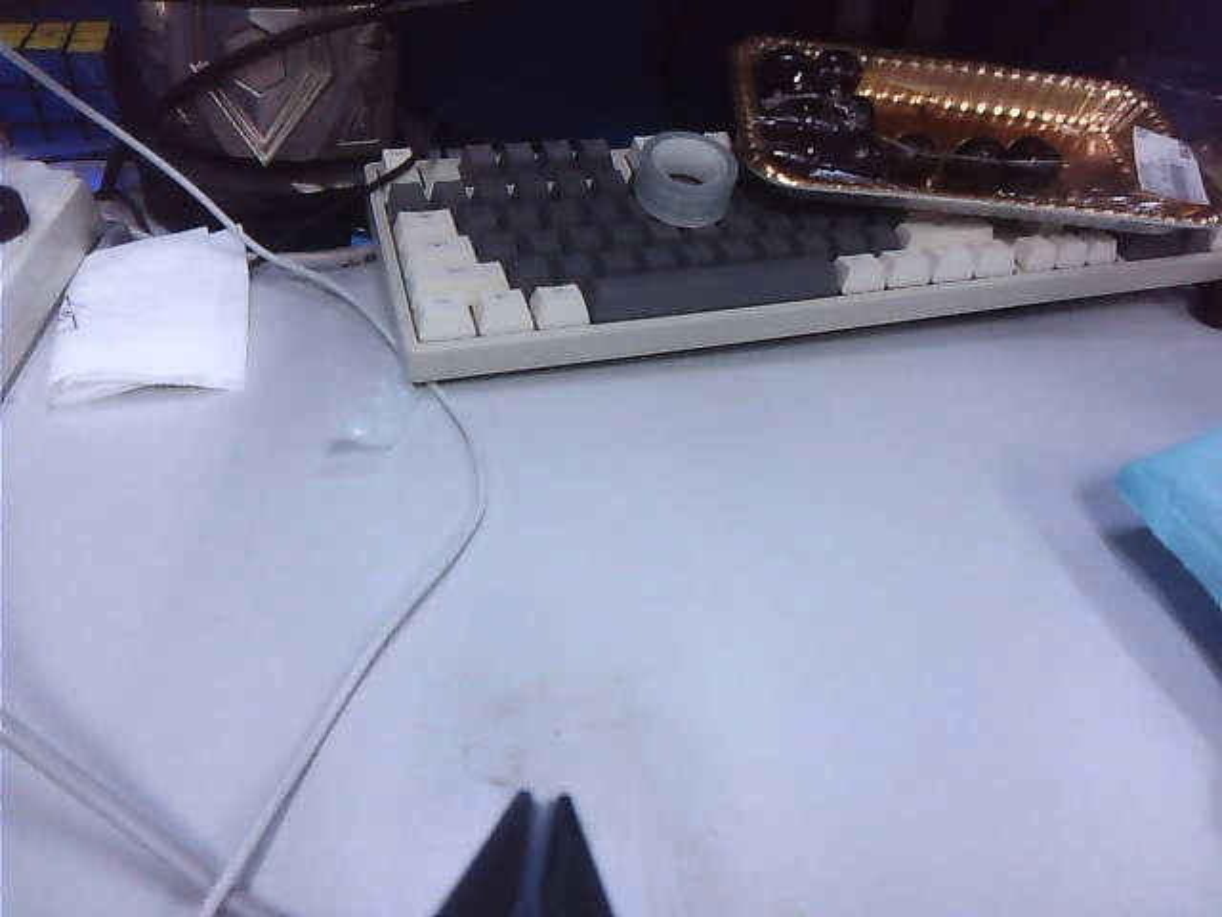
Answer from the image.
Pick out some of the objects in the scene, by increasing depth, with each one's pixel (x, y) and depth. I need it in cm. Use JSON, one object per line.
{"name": "white cable", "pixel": [16, 736], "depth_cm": 21.8}
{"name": "light blue pouch", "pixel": [1177, 491], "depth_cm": 29.2}
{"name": "crumpled clear plastic", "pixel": [382, 419], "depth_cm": 32.7}
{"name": "white folded paper", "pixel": [172, 310], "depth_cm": 35.2}
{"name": "mechanical keyboard", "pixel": [510, 256], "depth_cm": 35.5}
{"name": "clear tape roll", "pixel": [680, 178], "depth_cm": 38.5}
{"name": "metallic container", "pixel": [331, 96], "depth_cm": 38.7}
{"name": "black cable", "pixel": [422, 140], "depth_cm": 42.5}
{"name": "gold plastic tray", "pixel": [1091, 123], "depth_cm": 45.8}

